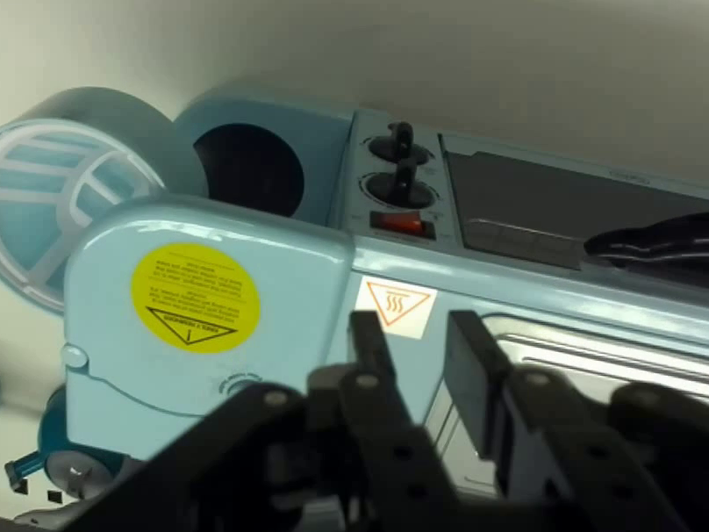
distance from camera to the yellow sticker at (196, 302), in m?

0.314 metres, roughly.

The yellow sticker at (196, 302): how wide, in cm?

Around 6.4 centimetres, I'd say.

